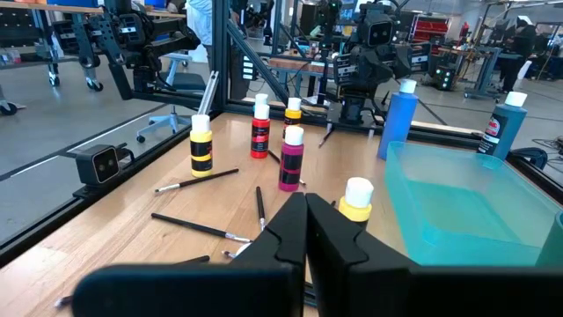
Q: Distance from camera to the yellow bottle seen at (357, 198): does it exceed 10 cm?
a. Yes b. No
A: a
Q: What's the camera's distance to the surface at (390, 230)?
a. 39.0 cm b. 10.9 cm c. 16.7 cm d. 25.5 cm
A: a
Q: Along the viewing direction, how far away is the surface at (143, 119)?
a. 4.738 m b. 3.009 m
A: b
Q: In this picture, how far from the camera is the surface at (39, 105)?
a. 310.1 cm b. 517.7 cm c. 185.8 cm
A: a
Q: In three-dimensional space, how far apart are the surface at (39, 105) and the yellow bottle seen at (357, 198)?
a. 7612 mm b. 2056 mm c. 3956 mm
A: c
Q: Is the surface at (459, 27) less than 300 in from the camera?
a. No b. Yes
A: b
